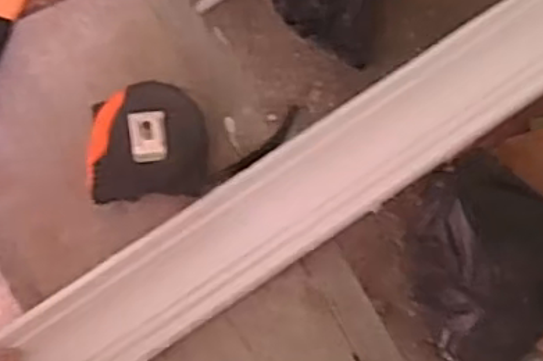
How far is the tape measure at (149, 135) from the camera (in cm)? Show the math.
Opposite edges: (87, 144), (211, 144)
Physical size ≈ 8.5 cm
Size in the image = 211 − 87 = 124 px
Focal length ≈ 810 px
Depth = focal length × physical size / size in the image = 810 × 8.5 / 124 = 55.5 cm
